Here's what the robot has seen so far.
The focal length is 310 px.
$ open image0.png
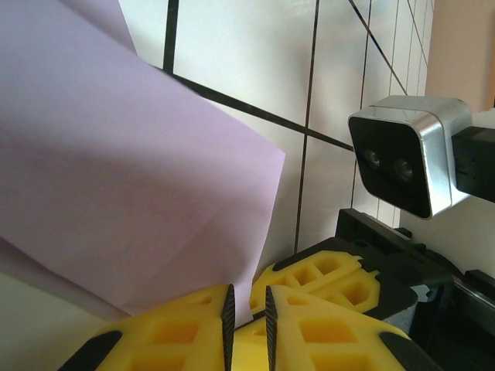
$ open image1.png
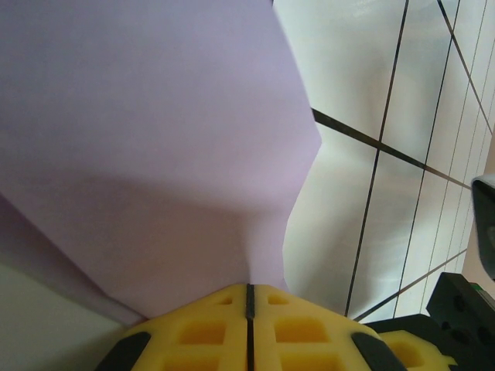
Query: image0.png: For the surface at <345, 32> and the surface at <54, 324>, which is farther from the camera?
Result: the surface at <345, 32>
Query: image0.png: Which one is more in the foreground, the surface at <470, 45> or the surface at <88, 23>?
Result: the surface at <88, 23>
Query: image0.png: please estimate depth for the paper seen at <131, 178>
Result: 86 mm
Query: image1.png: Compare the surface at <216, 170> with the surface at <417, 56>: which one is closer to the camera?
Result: the surface at <216, 170>
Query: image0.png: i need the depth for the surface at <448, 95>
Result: 612 mm
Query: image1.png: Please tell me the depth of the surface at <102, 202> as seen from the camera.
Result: 60 mm
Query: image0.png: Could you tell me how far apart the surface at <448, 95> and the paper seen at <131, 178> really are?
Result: 711 mm
